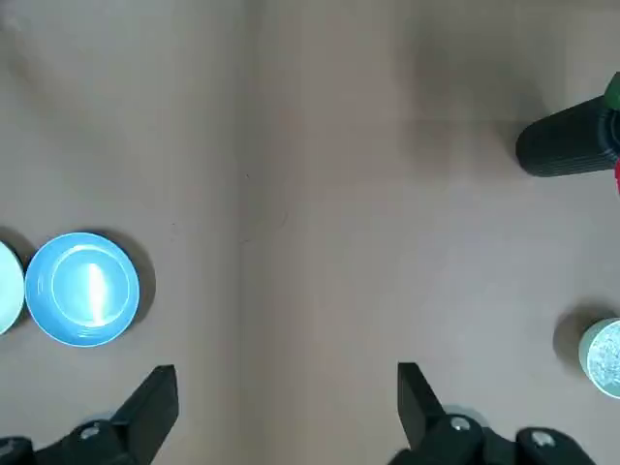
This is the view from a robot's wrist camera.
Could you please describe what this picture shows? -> Black gripper fingers reach in from the bottom edge over a plain pale surface, with a shiny blue dish and part of a paler one at the left, and a dark ribbed container and a small pale cup with whitish contents at the right.
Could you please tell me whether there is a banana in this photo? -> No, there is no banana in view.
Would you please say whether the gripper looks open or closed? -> It looks open.
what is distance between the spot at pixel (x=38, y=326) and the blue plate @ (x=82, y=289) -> 110mm
